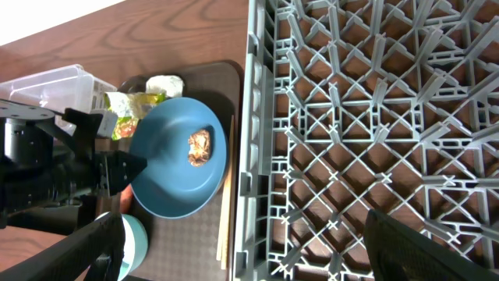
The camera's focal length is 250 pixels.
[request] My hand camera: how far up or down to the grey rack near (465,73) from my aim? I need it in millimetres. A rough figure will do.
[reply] It's 15 mm up.
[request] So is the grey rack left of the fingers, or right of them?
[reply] Pretty sure it's right.
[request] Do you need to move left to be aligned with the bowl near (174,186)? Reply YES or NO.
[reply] YES
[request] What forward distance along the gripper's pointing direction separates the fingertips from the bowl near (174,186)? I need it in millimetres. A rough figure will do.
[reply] About 311 mm, forward only.
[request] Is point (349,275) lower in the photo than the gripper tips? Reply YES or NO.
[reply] YES.
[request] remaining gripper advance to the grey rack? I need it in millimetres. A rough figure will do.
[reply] Around 252 mm to go.
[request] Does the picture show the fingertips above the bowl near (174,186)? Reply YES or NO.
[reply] NO.
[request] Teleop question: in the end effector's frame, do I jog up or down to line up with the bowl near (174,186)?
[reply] You'd move down.
